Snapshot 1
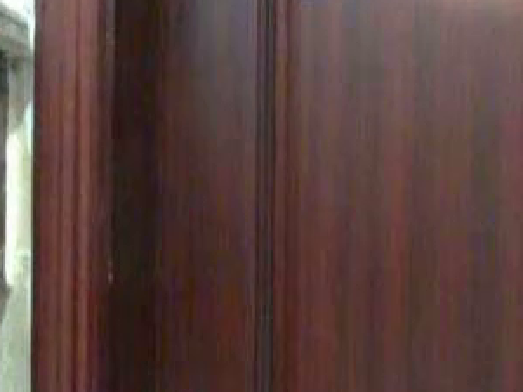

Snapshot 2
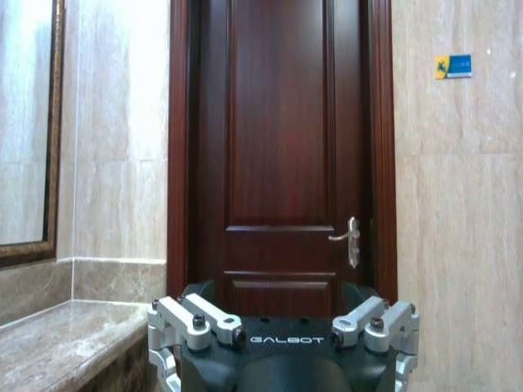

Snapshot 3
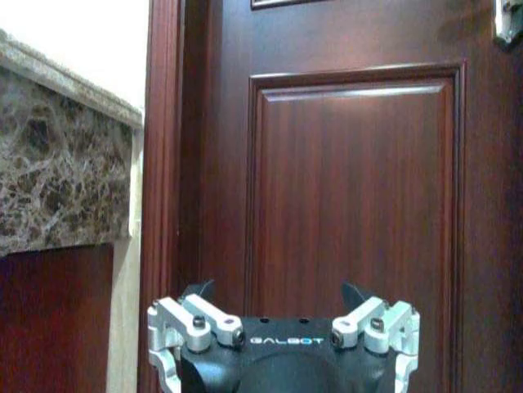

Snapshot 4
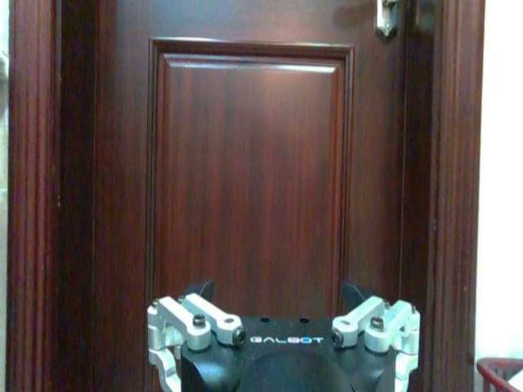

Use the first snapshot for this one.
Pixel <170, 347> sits 26 inches from the camera.
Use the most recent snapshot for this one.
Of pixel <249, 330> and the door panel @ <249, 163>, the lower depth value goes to pixel <249, 330>.
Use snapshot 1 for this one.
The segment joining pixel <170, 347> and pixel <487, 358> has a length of 14 inches.
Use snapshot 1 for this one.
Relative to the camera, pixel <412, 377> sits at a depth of 23 inches.
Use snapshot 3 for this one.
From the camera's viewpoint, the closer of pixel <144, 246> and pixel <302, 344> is pixel <302, 344>.
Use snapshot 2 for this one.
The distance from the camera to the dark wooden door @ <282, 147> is 44 inches.
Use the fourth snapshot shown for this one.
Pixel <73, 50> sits 20 inches from the camera.
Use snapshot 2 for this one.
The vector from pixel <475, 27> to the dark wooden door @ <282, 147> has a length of 31 inches.
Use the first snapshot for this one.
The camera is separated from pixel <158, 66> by 26 inches.
